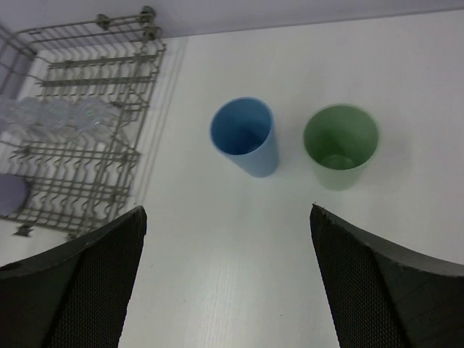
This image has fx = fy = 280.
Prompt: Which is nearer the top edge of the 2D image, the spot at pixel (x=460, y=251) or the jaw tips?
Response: The jaw tips are nearer the top of the 2D image than the spot at pixel (x=460, y=251).

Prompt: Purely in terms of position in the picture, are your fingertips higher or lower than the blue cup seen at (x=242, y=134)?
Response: The fingertips are lower in the picture.

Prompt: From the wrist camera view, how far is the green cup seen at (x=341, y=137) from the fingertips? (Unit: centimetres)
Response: Around 30.1 centimetres, I'd say.

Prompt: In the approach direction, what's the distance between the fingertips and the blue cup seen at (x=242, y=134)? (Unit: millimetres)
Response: Roughly 259 millimetres ahead of the tips.

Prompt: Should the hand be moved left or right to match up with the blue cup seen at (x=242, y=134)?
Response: That's right.

